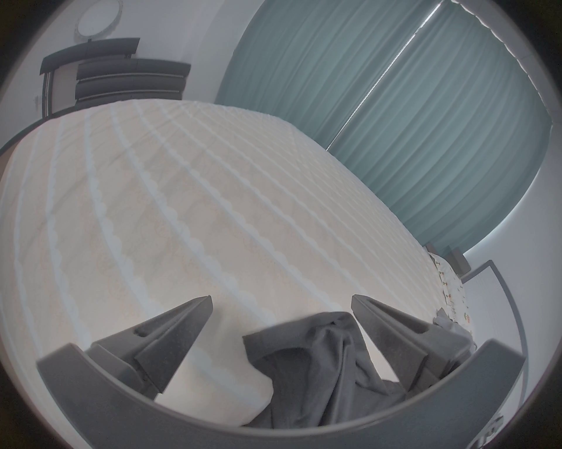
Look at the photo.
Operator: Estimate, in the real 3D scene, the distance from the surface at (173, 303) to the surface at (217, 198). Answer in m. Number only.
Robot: 0.158
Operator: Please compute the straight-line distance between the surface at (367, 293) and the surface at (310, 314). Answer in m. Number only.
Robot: 0.153
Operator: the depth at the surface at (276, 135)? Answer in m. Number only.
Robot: 0.612
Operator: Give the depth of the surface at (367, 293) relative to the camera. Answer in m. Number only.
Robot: 0.255
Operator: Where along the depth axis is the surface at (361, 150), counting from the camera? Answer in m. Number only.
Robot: 1.131
